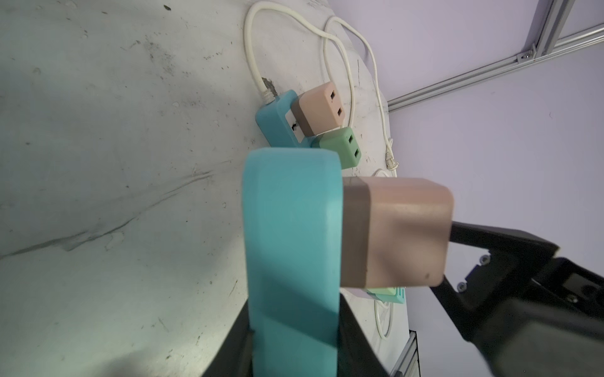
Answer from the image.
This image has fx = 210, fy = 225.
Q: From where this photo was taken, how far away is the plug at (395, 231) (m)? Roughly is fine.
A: 0.08m
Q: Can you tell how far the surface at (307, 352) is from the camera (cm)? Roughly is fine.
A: 7cm
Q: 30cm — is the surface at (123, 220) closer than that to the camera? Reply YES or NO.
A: YES
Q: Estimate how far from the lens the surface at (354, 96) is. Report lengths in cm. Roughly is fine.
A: 47cm
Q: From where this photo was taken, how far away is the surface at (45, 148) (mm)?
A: 109mm
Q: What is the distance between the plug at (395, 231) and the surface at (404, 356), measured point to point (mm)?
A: 657mm
